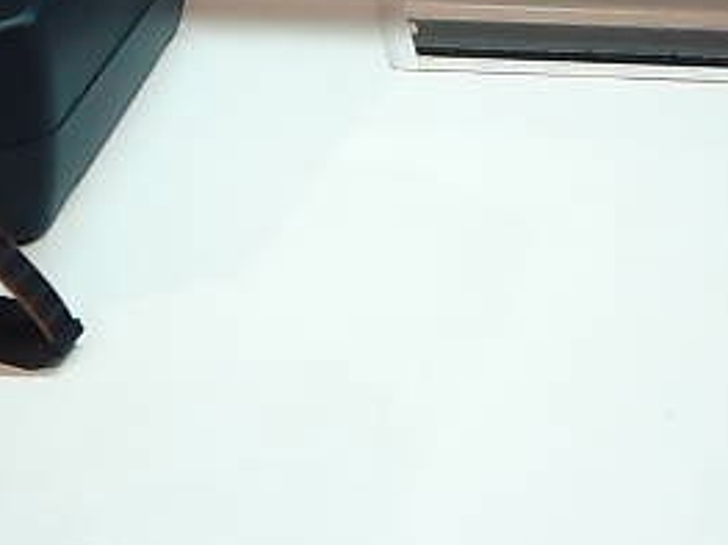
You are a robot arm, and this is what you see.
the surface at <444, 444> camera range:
38 centimetres
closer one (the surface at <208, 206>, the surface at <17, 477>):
The surface at <17, 477>
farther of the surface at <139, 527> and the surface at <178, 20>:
The surface at <178, 20>
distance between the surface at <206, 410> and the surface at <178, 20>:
30 centimetres
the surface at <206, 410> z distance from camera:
38 centimetres
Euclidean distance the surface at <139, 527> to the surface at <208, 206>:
17 centimetres
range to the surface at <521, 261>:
47 centimetres
